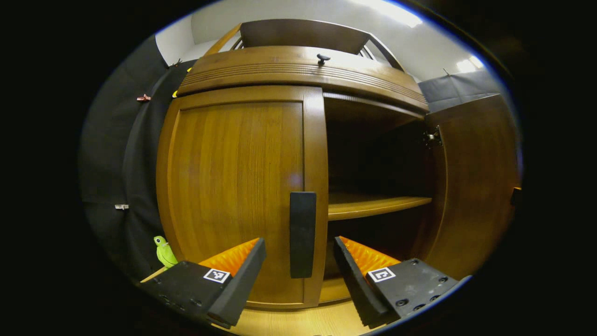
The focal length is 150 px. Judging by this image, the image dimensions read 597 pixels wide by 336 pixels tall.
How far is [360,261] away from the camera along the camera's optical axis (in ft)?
0.284

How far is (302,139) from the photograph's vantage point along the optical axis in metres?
0.206

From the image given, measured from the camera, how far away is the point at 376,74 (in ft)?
0.758

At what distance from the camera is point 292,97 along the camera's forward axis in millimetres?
206

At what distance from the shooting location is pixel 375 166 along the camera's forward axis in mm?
508

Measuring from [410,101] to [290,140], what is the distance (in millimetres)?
294

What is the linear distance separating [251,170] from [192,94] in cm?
21.0

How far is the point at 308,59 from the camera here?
0.724ft

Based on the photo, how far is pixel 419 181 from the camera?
28.7 centimetres

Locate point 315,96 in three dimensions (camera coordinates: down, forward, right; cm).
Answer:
(-13.4, 21.2, 3.0)

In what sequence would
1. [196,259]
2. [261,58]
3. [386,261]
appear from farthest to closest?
[261,58], [196,259], [386,261]

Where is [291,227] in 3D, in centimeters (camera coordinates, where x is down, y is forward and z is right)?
(8.3, 17.5, -0.7)

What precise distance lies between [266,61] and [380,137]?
17.50 inches

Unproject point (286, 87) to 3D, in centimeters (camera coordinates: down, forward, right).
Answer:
(-14.9, 20.7, -1.7)

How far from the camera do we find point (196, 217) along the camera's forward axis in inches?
7.10

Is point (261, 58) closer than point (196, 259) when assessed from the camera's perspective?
No

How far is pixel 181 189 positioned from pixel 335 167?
0.503m

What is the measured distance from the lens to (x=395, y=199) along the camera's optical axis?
296 millimetres

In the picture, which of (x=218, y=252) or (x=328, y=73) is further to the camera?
(x=328, y=73)

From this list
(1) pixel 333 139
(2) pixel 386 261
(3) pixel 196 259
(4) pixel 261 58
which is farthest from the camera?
(1) pixel 333 139

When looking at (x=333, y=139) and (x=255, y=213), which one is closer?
(x=255, y=213)

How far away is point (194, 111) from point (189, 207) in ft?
0.580

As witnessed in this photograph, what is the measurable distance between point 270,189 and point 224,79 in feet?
0.761
